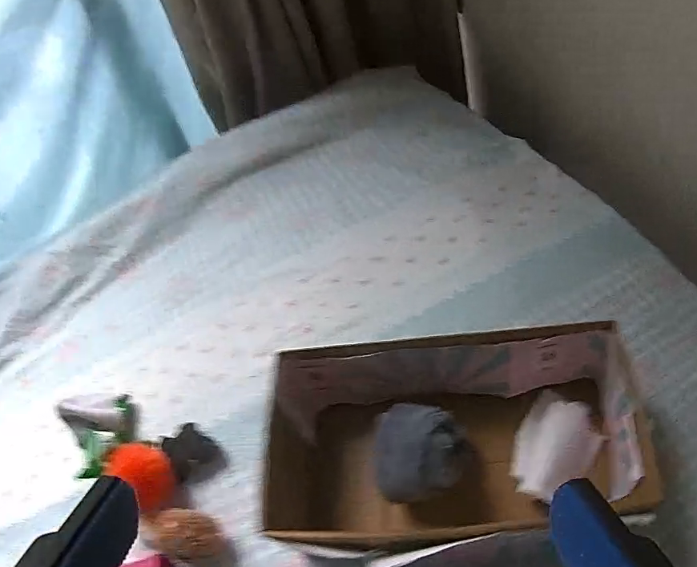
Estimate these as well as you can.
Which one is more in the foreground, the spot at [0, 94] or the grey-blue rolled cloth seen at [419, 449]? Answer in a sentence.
Of the spot at [0, 94] and the grey-blue rolled cloth seen at [419, 449], the lower depth value goes to the grey-blue rolled cloth seen at [419, 449].
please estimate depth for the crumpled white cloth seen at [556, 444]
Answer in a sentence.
The crumpled white cloth seen at [556, 444] lies at roughly 0.38 meters from the camera.
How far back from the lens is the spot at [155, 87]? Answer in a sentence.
The estimated depth of the spot at [155, 87] from the camera is 0.96 meters.
